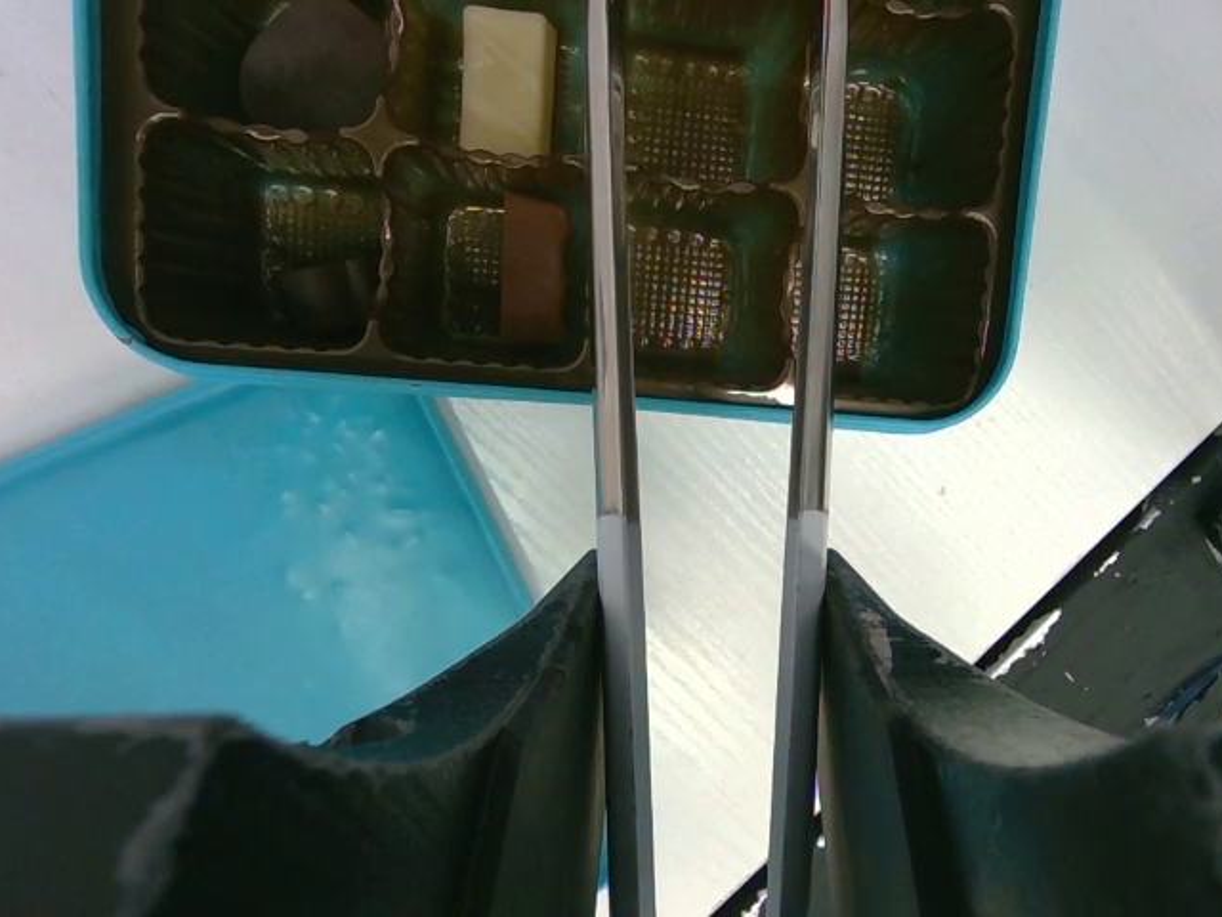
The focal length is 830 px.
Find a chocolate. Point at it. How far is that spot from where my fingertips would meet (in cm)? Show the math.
Where the fingertips would meet: at (714, 565), depth: about 14.9 cm
Chocolate: at (316, 56), depth: about 17.4 cm
Forward = object depth - fingertip depth = 17.4 - 14.9 = 2.5 cm
Right of the fingertips: about -8.5 cm
Down from the fingertips: about -10.5 cm
Total distance = sqrt(forward^2 + right^2 + down^2) = sqrt(2.5^2 + (-8.5)^2 + (-10.5)^2) = 13.7 cm
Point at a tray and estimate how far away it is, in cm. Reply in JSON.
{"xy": [226, 201], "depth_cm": 16.8}
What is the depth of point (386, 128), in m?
0.173
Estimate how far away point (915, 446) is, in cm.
25.1
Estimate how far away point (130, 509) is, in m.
0.220
